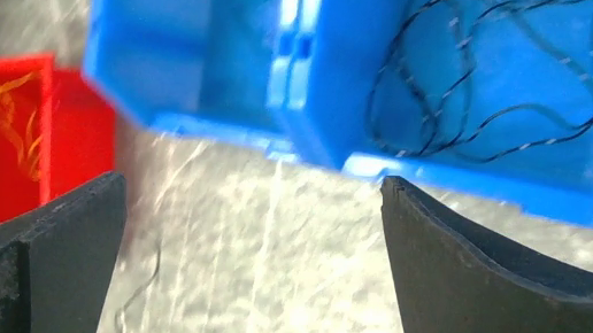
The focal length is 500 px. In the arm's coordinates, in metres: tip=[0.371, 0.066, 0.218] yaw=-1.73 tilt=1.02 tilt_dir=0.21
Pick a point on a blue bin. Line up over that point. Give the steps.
Blue bin: pixel (500, 106)
Going straight down, the gripper lands at: (422, 161)
Error right in the picture ~ 0.047 m
Error up in the picture ~ 0.034 m
Picture right, in the arm's axes = (cos(yaw), sin(yaw)) = (cos(-1.73), sin(-1.73)) = (-0.159, -0.987)
Picture up, in the arm's axes = (-sin(yaw), cos(yaw)) = (0.987, -0.159)
Move = error right * picture right + error up * picture up = 0.047 * (-0.159, -0.987) + 0.034 * (0.987, -0.159) = (0.026, -0.052) m
Target = tip + move = (0.371, 0.066) + (0.026, -0.052) = (0.397, 0.014) m
Length of the move = sqrt(0.026**2 + (-0.052)**2) = 0.058 m
Lined up before the move (within 0.02 m)? 0.058 >= 0.02, so no
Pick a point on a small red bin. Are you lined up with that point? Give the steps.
Small red bin: pixel (70, 116)
Going straight down, the gripper lands at: (422, 161)
Error right in the picture ~ -0.271 m
Error up in the picture ~ 0.034 m
Picture right, in the arm's axes = (cos(yaw), sin(yaw)) = (cos(-1.73), sin(-1.73)) = (-0.159, -0.987)
Picture up, in the arm's axes = (-sin(yaw), cos(yaw)) = (0.987, -0.159)
Move = error right * picture right + error up * picture up = -0.271 * (-0.159, -0.987) + 0.034 * (0.987, -0.159) = (0.077, 0.262) m
Target = tip + move = (0.371, 0.066) + (0.077, 0.262) = (0.448, 0.328) m
Length of the move = sqrt(0.077**2 + 0.262**2) = 0.273 m
Lined up (within 0.02 m)? 0.273 >= 0.02, so no
